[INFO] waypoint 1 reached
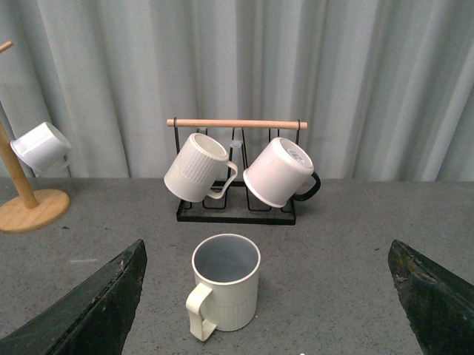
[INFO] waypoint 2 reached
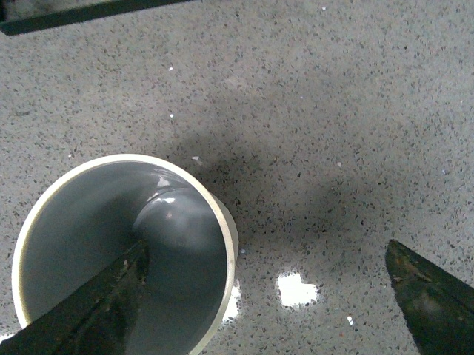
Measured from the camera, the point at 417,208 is 195 millimeters away.
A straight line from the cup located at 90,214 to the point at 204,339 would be 78 millimeters long.
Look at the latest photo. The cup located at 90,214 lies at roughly 137 millimeters from the camera.
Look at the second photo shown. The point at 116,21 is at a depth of 222 millimeters.
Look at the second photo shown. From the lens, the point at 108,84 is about 216 millimeters away.
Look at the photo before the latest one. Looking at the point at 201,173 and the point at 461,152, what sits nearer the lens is the point at 201,173.
